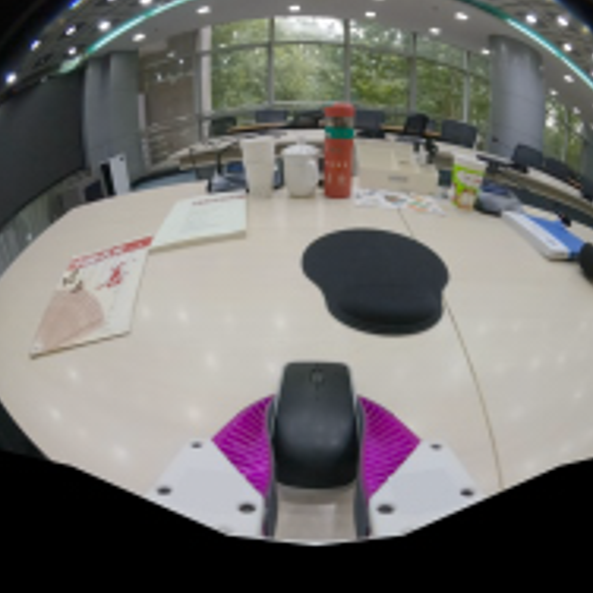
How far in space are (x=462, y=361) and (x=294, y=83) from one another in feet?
17.826

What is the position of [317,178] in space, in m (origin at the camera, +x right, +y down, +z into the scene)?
(0.042, -0.259, 0.566)

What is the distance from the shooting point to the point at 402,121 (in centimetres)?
427.5

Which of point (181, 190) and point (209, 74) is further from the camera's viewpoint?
point (209, 74)

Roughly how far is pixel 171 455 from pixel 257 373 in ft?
0.359

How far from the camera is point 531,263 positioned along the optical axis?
37.5cm

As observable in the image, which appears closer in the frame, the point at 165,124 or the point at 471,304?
the point at 471,304

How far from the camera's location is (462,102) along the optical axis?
148.63 inches

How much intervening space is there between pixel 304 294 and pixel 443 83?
607.7 cm

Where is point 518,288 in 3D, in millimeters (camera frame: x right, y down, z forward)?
(337, -12, 319)

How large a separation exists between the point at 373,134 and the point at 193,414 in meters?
1.872

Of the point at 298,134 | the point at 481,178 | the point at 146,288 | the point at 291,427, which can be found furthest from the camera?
the point at 298,134

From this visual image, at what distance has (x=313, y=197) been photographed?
2.002 ft

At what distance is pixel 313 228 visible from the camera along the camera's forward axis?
0.474m

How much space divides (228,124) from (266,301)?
498.4 centimetres

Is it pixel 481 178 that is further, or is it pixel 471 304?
pixel 481 178

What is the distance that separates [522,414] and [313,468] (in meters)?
0.213

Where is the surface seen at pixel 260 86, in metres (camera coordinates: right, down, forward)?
(-0.752, -3.863, 3.961)

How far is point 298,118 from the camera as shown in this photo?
2.533 m

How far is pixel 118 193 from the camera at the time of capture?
3.375 meters

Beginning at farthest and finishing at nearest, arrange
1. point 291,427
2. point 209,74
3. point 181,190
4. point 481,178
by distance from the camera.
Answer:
point 209,74 > point 181,190 > point 481,178 > point 291,427

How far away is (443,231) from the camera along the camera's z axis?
0.462 metres

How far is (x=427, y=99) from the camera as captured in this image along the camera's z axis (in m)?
3.902
